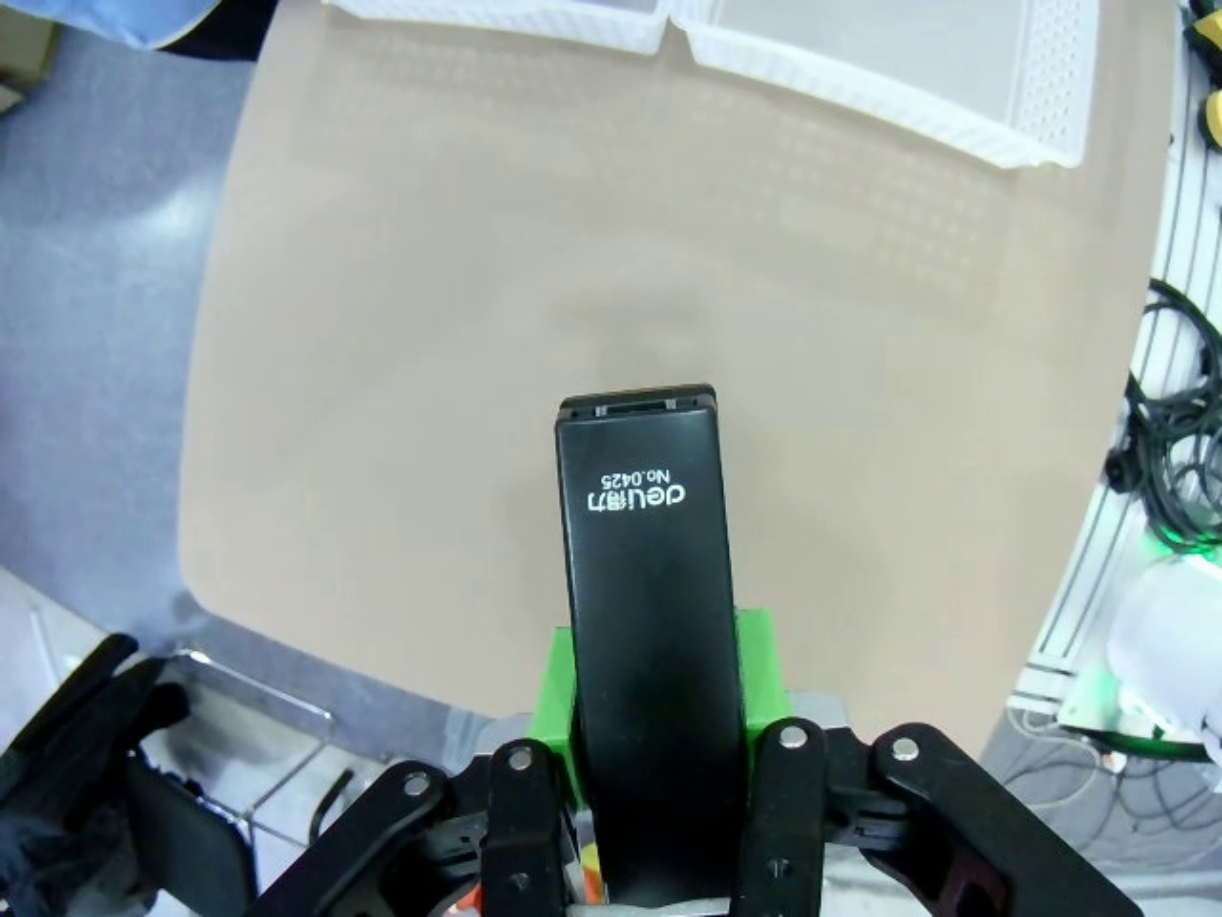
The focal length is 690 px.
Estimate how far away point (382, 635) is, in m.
0.438
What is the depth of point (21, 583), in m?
1.589
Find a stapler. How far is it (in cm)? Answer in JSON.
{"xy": [646, 650], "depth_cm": 11.4}
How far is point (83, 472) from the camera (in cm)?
148.5
